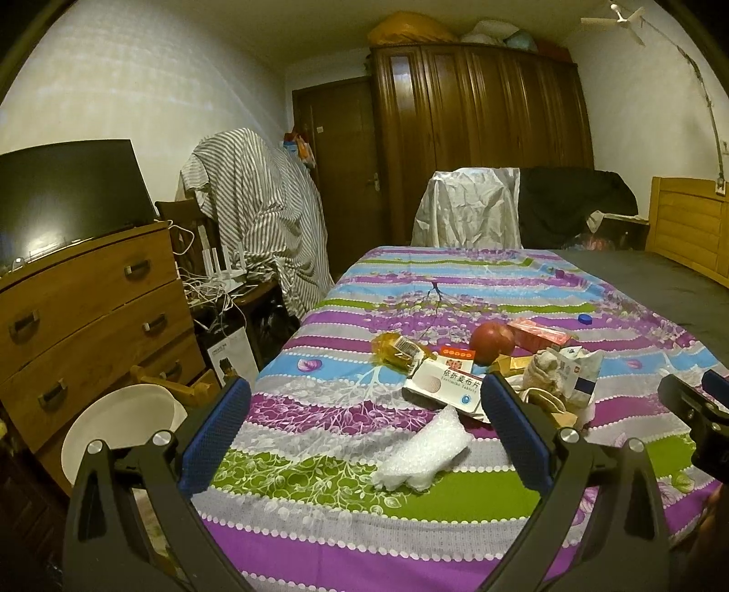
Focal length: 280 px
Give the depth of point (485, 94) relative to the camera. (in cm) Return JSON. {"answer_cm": 169.6}
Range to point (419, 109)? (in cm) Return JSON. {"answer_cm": 184.2}
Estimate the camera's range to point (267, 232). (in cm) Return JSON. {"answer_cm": 139.1}
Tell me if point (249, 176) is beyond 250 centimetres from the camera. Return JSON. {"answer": false}
